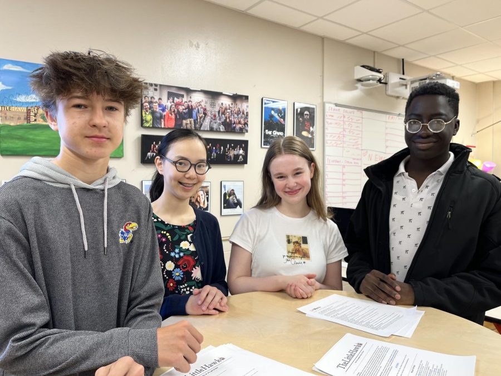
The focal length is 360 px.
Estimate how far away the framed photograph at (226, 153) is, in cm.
315.4
